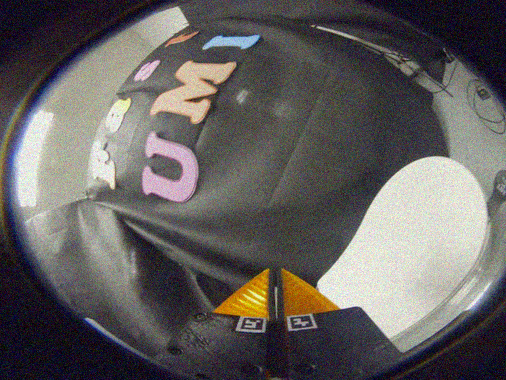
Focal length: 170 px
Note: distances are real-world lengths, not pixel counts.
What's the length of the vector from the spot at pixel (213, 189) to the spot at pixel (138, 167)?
about 435 mm
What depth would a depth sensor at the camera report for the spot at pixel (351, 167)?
about 397 mm
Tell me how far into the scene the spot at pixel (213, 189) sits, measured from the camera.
about 533 mm
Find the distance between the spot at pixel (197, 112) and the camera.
about 497 mm
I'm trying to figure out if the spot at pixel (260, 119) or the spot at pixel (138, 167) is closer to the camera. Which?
the spot at pixel (260, 119)
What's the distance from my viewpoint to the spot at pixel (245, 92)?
about 441 mm
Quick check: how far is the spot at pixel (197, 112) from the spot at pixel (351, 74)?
about 520 mm
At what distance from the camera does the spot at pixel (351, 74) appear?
about 330 mm
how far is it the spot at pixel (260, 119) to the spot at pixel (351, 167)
about 295 mm
